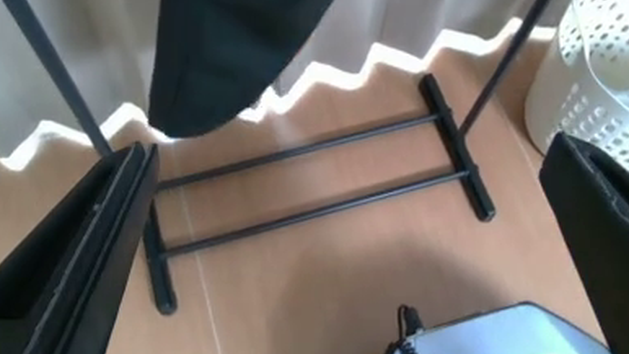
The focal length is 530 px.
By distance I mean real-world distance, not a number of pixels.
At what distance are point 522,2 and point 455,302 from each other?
30.11 inches

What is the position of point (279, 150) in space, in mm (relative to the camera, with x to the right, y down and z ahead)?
(-86, -65, 1319)

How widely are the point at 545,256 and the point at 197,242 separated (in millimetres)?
801

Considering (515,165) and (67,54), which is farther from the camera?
(515,165)

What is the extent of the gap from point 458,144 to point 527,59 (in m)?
0.380

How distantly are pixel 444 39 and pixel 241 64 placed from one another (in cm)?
102.0

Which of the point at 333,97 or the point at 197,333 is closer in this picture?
the point at 197,333

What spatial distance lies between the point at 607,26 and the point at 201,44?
114.0 centimetres

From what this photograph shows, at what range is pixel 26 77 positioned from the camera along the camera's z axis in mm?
1091

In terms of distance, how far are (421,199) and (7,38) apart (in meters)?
0.935

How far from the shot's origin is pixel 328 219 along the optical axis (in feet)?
4.085

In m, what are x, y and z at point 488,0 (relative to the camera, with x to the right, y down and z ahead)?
(0.437, -0.443, 1.327)

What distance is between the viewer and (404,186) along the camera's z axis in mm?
1278

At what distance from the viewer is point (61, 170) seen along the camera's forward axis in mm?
1280

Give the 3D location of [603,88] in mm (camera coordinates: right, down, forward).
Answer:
(561, -171, 1021)

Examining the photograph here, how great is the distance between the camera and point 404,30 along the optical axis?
4.363 ft

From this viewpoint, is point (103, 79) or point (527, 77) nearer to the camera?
point (103, 79)

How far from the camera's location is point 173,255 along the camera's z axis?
3.883 ft

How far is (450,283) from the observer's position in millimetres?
1192

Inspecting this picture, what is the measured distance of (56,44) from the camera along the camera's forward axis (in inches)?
39.91

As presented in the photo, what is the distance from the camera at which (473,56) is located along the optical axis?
57.72 inches
